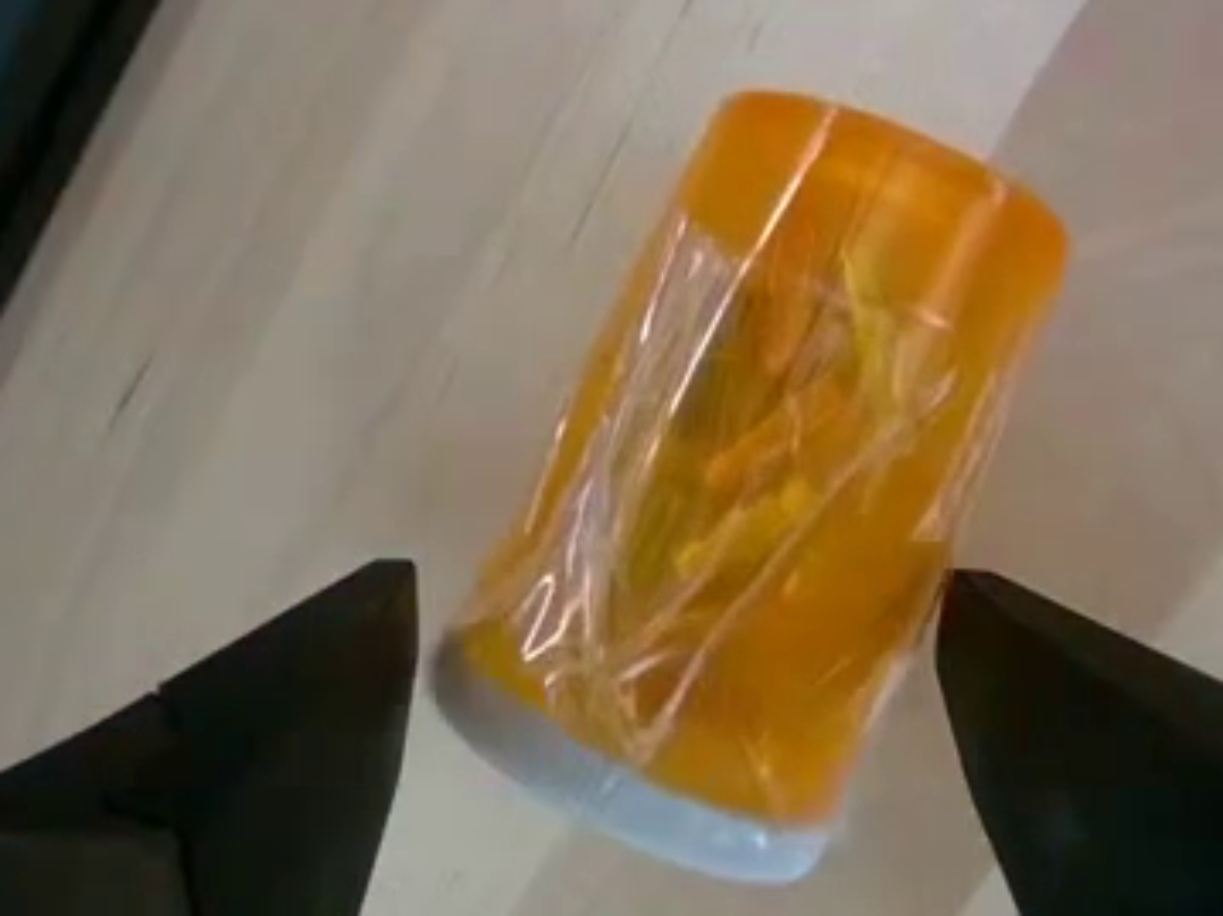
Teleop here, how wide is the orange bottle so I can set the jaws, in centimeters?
3.9 cm.

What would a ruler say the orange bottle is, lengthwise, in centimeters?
6.9 cm.

